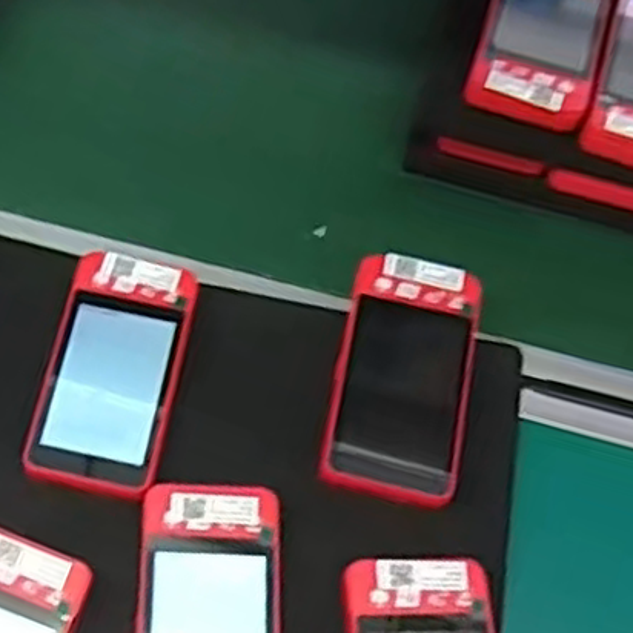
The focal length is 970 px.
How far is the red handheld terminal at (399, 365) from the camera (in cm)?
47.7
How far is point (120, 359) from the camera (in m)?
0.47
